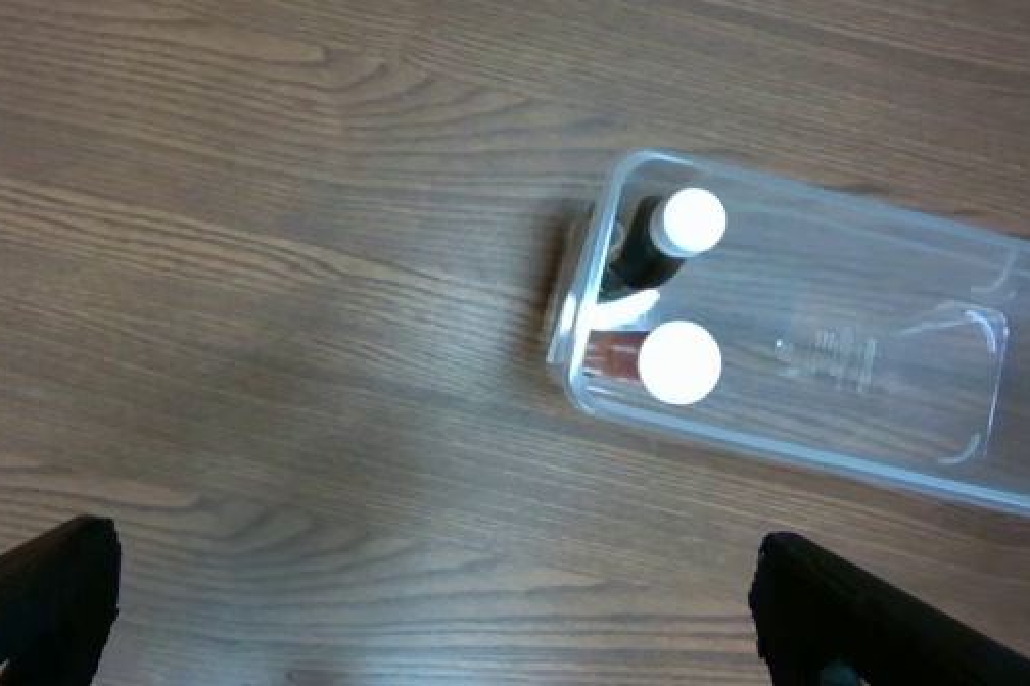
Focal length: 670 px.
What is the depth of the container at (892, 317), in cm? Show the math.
True size ≈ 17.7 cm
Opposite edges: (805, 466), (866, 200)
Size in pixels = √((866 - 805)² + (466 - 200)²) = 273 px
Depth = focal length · true size / size in pixels = 670 · 17.7 / 273 = 43.4 cm
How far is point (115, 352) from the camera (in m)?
0.40
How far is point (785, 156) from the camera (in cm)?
42.8
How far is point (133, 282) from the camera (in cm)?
39.7
